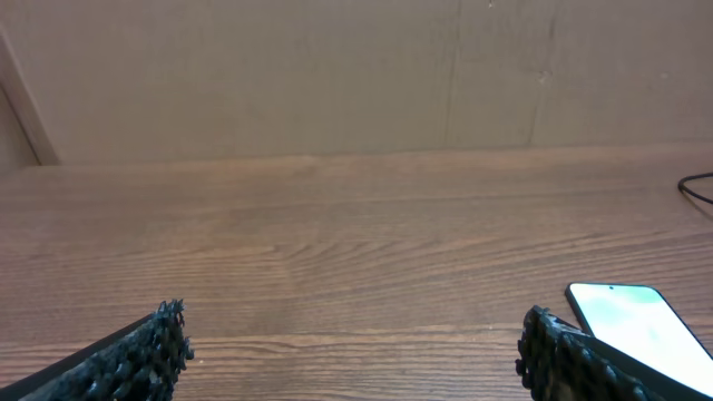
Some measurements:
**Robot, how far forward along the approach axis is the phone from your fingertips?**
15.3 centimeters

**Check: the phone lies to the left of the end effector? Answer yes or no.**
No

